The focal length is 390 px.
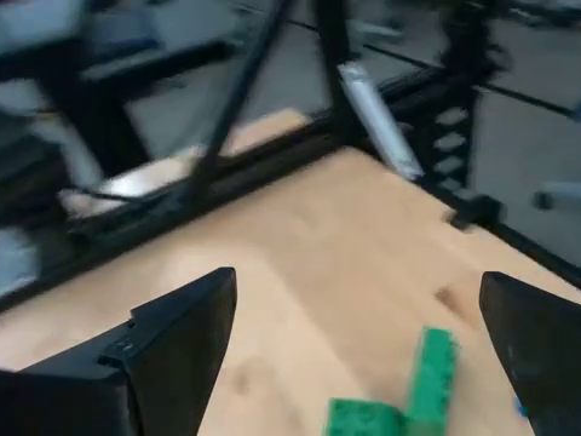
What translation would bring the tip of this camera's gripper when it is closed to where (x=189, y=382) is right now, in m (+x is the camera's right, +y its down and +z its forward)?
(-0.041, 0.013, -0.027)

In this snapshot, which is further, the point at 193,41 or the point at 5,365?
the point at 193,41

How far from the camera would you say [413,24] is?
3.14 m

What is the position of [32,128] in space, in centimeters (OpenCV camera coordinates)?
(-23.2, -8.0, 37.6)

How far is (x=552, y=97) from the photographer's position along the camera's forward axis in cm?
204.7

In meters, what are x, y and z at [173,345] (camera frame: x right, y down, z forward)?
(-0.021, 0.024, 0.074)

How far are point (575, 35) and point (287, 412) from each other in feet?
11.13

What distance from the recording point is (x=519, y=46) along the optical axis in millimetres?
2640

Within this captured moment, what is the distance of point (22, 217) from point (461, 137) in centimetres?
60.7

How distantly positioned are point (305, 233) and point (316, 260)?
0.139 ft

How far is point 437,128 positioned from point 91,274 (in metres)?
0.52

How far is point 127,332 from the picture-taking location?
0.237 feet

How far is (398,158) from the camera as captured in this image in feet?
1.50

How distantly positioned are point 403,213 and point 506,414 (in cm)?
21.1

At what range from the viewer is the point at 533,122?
190.1 cm

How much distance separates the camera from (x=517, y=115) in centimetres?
198.3

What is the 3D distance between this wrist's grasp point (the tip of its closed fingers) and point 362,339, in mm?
212

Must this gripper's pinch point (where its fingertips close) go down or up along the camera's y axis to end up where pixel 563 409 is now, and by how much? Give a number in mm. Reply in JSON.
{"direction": "down", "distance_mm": 18}

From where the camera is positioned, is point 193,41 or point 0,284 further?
point 193,41

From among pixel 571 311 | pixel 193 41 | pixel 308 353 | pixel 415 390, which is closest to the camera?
pixel 571 311

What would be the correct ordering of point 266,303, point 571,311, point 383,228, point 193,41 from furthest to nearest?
point 193,41 → point 383,228 → point 266,303 → point 571,311

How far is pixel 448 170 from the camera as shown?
65.2 centimetres

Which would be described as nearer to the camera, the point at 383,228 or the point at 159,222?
the point at 383,228

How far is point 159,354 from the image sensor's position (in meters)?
0.07

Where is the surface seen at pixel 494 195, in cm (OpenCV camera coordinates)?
(85.1, -9.4, 155.9)

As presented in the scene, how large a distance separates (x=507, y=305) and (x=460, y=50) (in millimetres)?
615

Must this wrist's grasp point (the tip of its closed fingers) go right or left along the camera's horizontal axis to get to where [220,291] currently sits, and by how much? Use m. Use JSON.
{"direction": "left", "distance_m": 0.037}
